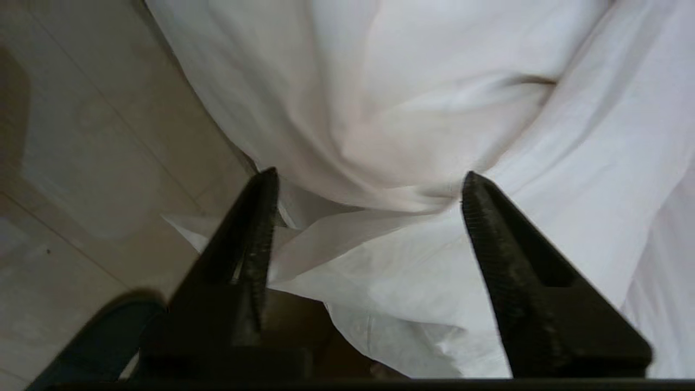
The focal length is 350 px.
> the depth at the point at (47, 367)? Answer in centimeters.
64.1
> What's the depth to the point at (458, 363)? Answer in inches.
9.6
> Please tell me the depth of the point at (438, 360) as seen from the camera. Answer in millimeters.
264
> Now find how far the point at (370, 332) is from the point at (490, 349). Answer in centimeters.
10.6
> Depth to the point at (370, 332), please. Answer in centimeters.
30.8
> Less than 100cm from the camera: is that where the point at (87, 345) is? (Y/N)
Y.
